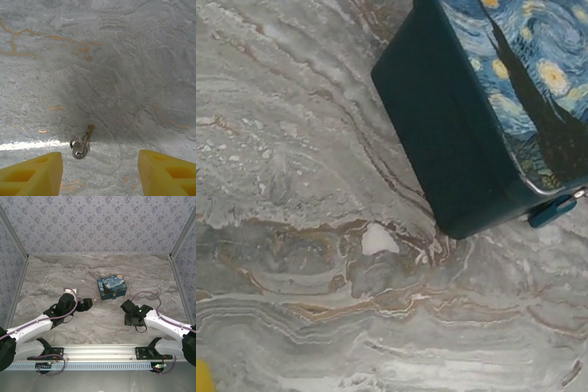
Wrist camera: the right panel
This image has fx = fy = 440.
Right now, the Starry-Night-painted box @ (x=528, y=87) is 6.9 in from the gripper tips.
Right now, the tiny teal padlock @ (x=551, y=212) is 8.4 in from the gripper tips.
